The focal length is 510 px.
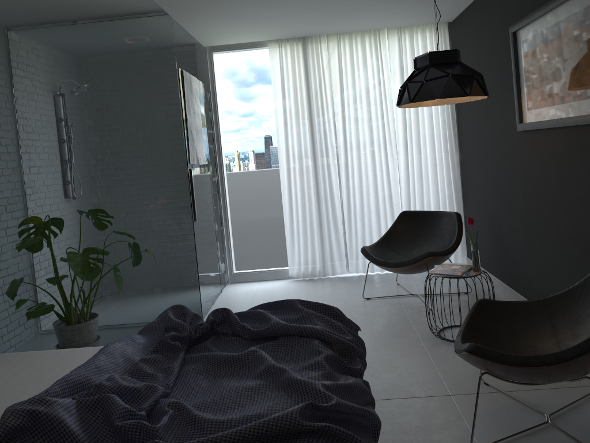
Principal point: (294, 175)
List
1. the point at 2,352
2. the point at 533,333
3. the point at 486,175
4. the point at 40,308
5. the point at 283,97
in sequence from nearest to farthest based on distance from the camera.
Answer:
the point at 533,333 → the point at 40,308 → the point at 2,352 → the point at 486,175 → the point at 283,97

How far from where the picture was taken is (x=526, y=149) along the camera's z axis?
352 centimetres

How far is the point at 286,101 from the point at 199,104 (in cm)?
93

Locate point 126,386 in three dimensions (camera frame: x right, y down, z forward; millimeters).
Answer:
(-574, 715, 1734)

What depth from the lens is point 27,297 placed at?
419 centimetres

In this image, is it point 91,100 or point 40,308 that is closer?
point 40,308

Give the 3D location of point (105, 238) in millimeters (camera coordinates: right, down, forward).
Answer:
(-1583, 520, 4244)

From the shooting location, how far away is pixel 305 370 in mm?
1811

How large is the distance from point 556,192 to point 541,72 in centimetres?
75

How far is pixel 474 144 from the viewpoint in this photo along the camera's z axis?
467 centimetres

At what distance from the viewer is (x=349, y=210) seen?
523 cm

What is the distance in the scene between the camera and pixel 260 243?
5459mm

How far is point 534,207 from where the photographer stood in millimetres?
3469

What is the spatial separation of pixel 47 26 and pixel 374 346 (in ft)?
11.7

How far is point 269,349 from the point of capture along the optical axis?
201 cm

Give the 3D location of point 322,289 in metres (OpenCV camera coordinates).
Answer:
(0.26, 1.09, 4.86)

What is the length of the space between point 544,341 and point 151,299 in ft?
9.87

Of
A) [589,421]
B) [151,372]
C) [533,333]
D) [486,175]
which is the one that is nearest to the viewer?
[151,372]

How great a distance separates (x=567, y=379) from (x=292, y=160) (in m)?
3.56

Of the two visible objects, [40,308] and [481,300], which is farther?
[40,308]

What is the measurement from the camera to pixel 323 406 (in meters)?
1.50

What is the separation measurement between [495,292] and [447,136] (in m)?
1.68
